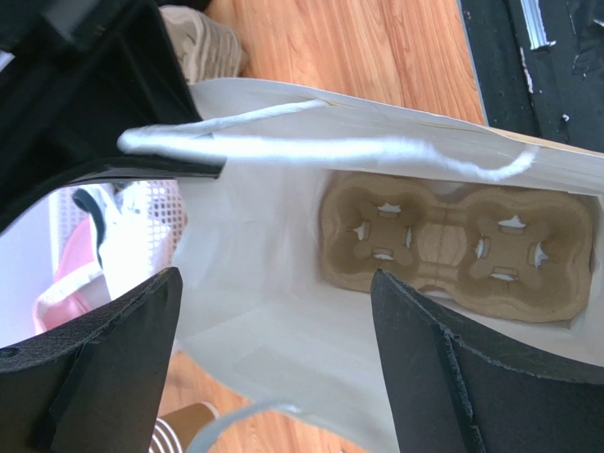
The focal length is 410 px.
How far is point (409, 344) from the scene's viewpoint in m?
0.11

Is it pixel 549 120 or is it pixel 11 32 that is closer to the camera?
pixel 11 32

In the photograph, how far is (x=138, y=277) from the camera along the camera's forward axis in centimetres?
58.1

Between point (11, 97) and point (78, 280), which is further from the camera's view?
point (78, 280)

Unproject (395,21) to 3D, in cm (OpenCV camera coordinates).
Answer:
(9.5, -21.1, 42.7)

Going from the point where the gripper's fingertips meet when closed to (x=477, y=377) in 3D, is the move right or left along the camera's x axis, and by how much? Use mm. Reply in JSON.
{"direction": "right", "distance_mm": 40}

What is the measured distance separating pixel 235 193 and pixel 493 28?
31.2 centimetres

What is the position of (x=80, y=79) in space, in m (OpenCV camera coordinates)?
(-0.063, -0.042, 0.111)

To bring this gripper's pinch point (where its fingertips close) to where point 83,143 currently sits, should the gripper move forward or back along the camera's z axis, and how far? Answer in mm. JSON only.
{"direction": "back", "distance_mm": 28}

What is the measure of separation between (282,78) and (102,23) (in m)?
0.42

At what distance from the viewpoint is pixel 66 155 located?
4.51 inches

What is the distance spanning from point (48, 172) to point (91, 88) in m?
0.03

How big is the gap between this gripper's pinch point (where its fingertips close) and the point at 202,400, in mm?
574

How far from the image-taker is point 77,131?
120mm

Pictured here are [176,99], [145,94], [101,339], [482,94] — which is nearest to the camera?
[101,339]

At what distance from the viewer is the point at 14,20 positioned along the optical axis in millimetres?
89

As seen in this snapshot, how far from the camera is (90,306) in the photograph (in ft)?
2.29

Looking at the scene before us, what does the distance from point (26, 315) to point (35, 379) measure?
0.73 metres

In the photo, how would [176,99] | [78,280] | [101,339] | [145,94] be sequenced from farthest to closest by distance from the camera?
[78,280] > [176,99] > [145,94] > [101,339]

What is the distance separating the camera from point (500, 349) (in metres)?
0.08

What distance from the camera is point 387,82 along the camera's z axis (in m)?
0.44

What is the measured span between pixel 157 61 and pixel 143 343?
0.349 feet

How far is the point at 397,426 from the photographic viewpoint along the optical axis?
0.12m

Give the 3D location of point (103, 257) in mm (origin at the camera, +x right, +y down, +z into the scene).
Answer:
(-311, 49, 618)

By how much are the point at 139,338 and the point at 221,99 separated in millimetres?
120

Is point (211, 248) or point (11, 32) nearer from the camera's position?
point (11, 32)

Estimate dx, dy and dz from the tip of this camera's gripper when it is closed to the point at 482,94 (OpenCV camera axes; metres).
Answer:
(0.177, -0.144, 0.242)
